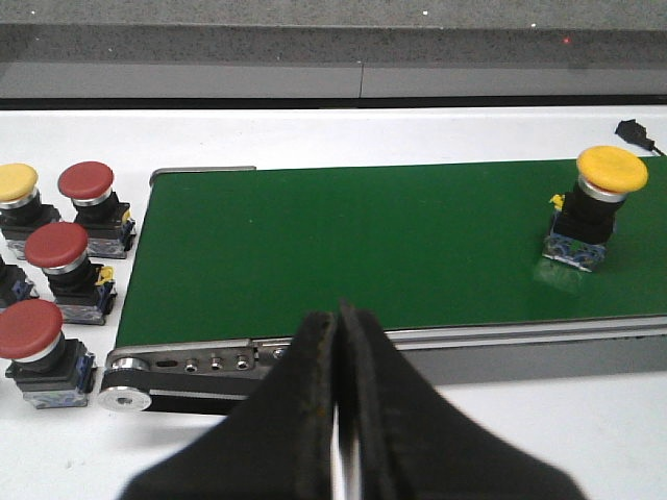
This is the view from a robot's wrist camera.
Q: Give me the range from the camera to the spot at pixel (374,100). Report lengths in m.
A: Depth: 0.583 m.
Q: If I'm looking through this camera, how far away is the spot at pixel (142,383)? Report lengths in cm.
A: Approximately 27.3 cm.
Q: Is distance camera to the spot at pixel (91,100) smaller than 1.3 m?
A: Yep
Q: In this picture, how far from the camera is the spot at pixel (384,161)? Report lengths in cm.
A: About 51.9 cm.
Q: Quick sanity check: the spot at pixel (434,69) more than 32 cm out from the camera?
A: Yep
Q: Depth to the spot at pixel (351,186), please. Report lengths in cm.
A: I'd estimate 38.6 cm.
